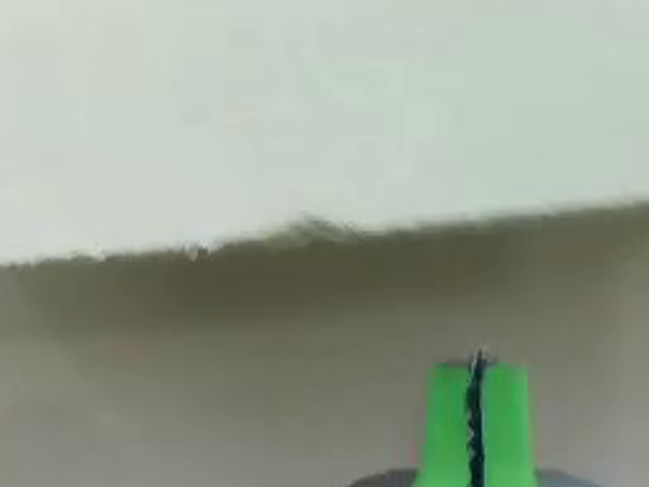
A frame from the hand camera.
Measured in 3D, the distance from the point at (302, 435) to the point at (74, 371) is 68mm.
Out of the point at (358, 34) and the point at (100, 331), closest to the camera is the point at (358, 34).
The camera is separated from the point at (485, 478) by 117mm.
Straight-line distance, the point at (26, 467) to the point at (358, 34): 171mm.
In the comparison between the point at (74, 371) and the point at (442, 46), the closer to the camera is the point at (442, 46).
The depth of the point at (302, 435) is 247mm.
